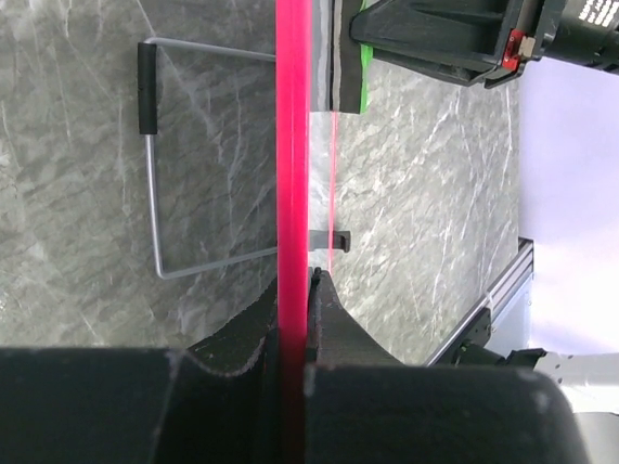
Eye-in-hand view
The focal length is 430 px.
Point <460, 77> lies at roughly 0.260 metres from the camera.
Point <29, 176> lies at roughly 0.231 metres from the camera.
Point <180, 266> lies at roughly 0.304 metres from the camera.
